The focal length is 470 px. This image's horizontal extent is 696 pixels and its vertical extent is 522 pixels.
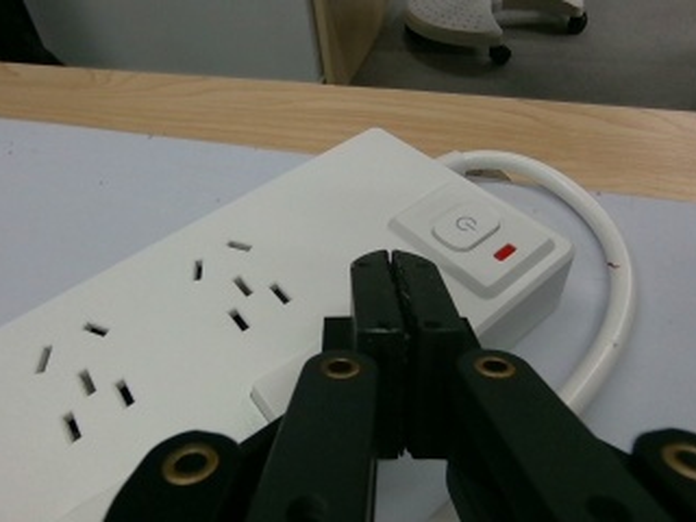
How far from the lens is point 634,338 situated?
0.440 ft

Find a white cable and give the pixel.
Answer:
(620, 270)

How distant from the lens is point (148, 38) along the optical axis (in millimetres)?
1386

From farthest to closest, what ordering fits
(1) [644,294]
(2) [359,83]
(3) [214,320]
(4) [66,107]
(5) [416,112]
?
(2) [359,83] → (4) [66,107] → (5) [416,112] → (1) [644,294] → (3) [214,320]

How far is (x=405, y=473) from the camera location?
99 mm

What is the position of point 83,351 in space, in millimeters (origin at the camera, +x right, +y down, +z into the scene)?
(-67, 23, 120)

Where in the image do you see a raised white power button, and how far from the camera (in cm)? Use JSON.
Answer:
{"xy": [464, 227], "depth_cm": 13.3}

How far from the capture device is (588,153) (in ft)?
0.740

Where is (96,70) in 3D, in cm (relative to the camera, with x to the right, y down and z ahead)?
(-18.3, -13.9, 34.3)

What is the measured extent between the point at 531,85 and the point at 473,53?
275 mm

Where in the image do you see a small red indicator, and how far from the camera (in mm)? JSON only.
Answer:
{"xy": [503, 253], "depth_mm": 125}

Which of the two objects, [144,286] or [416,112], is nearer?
[144,286]

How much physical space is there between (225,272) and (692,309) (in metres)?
0.137

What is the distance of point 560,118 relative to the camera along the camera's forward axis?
0.810 feet

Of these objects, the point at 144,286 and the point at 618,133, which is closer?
the point at 144,286

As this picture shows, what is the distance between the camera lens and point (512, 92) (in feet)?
4.556

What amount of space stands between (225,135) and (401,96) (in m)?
0.104

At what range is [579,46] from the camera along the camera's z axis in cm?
154.2

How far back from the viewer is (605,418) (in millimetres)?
120
